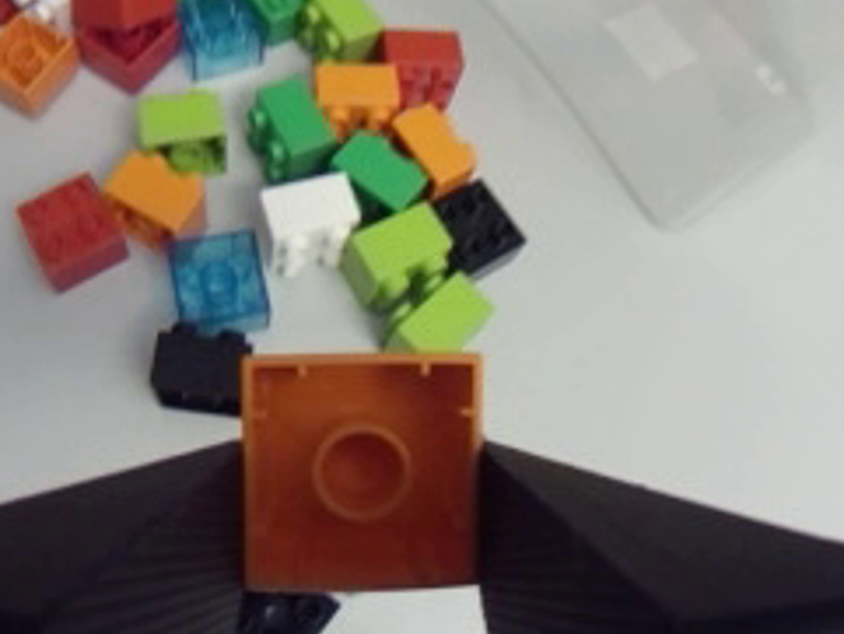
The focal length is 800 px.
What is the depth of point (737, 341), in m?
0.315
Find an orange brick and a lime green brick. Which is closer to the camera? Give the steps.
Orange brick: pixel (362, 432), depth ~ 10.0 cm
Lime green brick: pixel (393, 253), depth ~ 27.3 cm
Compare the depths: 10.0 < 27.3
Closer: orange brick
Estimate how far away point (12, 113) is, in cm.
30.7
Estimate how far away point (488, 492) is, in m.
0.095
